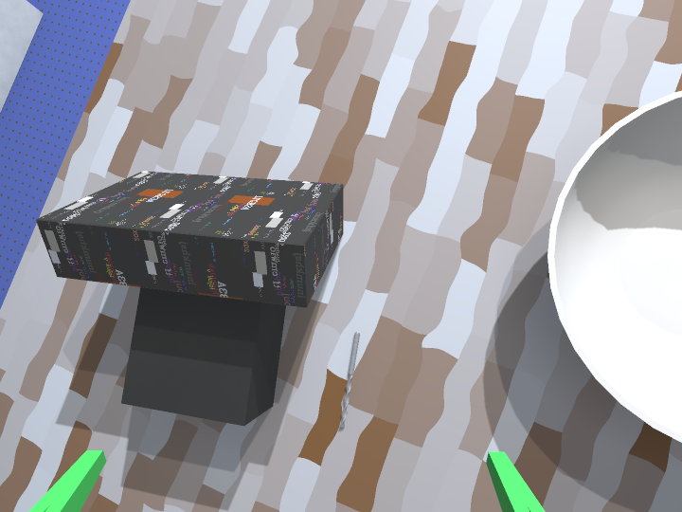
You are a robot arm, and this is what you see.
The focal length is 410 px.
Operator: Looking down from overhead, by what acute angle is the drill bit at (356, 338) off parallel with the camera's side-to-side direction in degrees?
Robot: 80
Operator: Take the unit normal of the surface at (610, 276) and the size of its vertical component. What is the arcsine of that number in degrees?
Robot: 83
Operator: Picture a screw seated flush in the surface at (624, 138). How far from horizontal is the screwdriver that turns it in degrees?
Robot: 27
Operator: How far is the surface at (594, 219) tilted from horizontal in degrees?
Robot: 38
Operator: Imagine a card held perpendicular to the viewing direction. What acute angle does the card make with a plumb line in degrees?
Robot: 78
